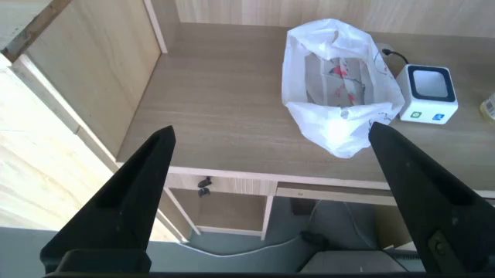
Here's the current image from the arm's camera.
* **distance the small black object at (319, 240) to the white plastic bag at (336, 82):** 29.6 in
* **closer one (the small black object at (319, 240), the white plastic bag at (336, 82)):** The white plastic bag
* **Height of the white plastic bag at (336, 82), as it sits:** 4.6 in
